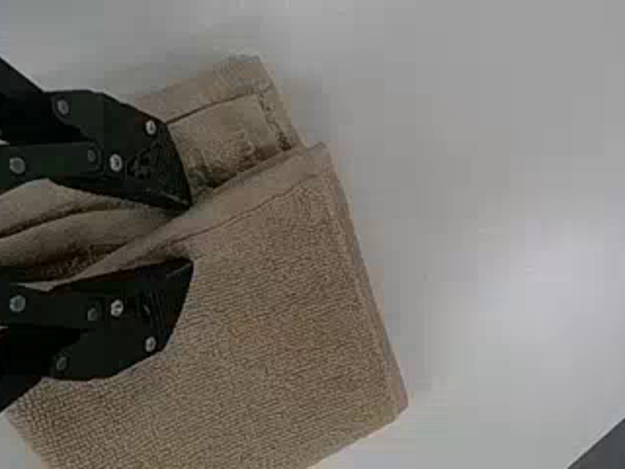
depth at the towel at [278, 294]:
21 cm
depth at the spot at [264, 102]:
20 cm
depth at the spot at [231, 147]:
20 cm
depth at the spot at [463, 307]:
27 cm
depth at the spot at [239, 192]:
20 cm
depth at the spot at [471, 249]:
27 cm
